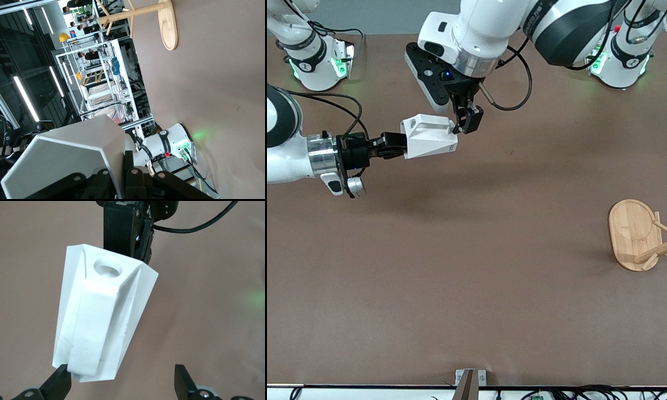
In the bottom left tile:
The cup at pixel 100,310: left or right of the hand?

Relative to the gripper, the cup at pixel 100,310 is on the left.

